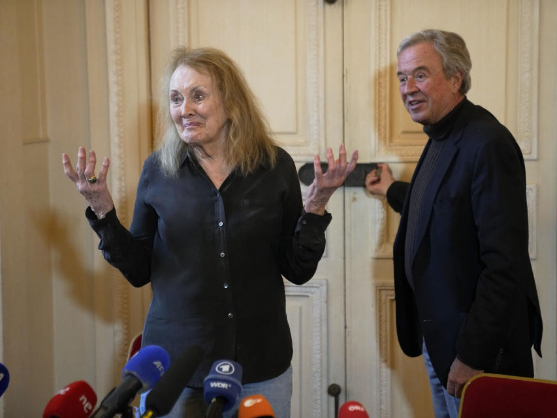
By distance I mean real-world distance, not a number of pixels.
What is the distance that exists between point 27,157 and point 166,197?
833 millimetres

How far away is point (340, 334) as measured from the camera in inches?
99.6

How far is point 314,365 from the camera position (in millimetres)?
2546

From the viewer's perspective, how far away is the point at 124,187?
8.14 ft

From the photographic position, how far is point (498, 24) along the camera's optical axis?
233cm

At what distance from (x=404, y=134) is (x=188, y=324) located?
4.23ft

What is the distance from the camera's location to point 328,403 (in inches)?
101

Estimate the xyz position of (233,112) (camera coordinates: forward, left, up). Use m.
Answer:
(1.63, 0.12, 0.26)

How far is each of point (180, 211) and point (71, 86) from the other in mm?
1147

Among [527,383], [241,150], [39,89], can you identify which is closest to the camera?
[527,383]

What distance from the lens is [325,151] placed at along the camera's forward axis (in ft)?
8.06

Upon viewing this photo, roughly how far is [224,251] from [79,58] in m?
1.33

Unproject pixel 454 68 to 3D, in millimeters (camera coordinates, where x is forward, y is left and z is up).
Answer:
(1772, -517, 410)

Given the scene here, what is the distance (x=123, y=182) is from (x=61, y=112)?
0.37m

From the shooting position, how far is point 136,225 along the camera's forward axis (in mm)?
1672

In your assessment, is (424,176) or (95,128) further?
(95,128)

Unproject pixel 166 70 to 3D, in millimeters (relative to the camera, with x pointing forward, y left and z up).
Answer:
(1677, 309, 384)

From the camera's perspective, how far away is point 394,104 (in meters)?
2.42

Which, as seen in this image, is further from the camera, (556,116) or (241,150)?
(556,116)

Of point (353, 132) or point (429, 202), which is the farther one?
point (353, 132)

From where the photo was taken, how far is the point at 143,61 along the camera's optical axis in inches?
97.6

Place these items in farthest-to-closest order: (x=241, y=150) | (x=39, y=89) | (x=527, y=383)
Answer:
(x=39, y=89), (x=241, y=150), (x=527, y=383)

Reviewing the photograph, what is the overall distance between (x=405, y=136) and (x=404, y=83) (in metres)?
0.64
